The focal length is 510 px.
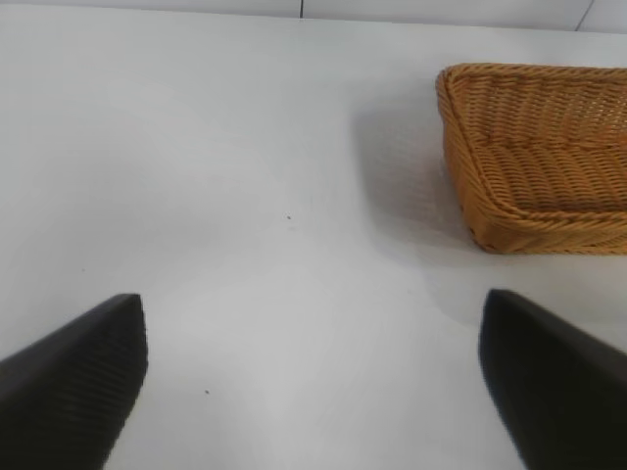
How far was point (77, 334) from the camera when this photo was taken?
0.314ft

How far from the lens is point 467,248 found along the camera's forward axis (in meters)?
0.46

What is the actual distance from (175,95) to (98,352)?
1.605 feet

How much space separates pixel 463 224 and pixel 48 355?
427 mm

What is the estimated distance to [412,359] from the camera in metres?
0.39

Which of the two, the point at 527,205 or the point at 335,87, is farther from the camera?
the point at 335,87

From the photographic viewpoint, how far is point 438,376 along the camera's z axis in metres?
0.38

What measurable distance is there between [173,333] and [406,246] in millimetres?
210

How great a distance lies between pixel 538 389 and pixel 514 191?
0.41 metres

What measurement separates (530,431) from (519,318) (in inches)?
0.88

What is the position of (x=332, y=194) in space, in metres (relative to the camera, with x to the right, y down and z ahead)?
(0.013, -0.026, 0.483)

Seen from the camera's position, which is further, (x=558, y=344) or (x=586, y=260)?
(x=586, y=260)

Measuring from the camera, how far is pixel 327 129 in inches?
21.14

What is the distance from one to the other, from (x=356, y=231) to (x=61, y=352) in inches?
14.88

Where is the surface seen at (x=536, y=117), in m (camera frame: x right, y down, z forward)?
(0.218, -0.105, 0.512)

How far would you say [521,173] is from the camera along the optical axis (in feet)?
1.62

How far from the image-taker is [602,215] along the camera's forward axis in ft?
1.22

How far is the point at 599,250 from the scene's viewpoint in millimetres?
444

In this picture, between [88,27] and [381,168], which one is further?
[88,27]

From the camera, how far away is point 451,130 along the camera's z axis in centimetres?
44.6

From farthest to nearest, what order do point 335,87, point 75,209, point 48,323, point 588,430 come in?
point 335,87
point 75,209
point 48,323
point 588,430

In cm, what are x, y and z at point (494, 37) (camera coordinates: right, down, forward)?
(23.0, -24.2, 67.1)

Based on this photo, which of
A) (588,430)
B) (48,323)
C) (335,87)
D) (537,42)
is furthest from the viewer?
(537,42)
